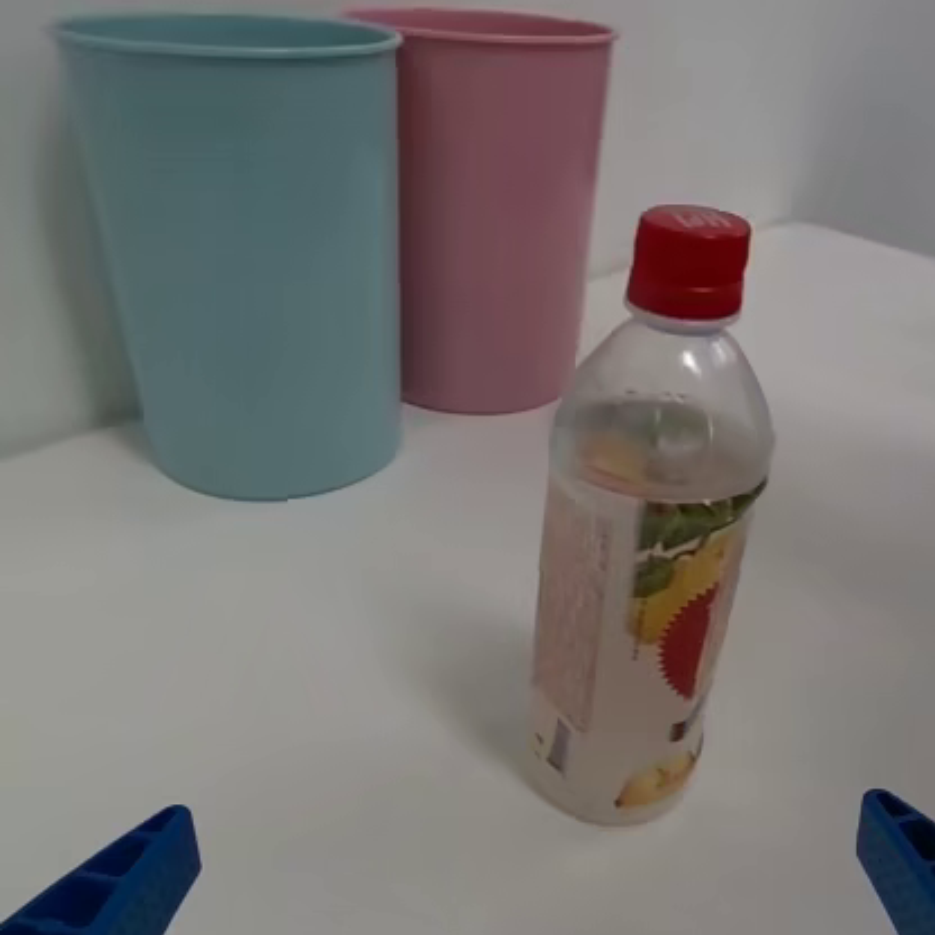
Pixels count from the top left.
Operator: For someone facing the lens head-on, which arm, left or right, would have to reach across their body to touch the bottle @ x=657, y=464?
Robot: right
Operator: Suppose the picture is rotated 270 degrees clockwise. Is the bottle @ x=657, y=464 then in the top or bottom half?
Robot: top
